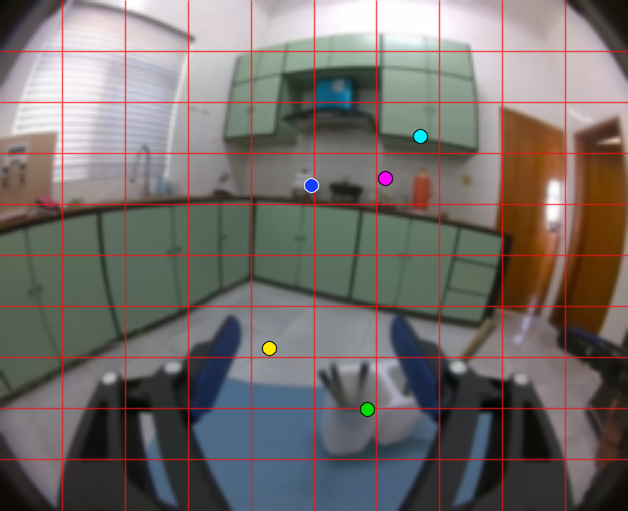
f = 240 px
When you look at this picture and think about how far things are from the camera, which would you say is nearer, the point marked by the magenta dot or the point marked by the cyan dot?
the point marked by the cyan dot
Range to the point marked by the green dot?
0.22 meters
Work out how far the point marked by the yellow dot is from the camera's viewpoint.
1.25 meters
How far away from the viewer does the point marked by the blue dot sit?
2.04 meters
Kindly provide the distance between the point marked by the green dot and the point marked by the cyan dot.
1.81 meters
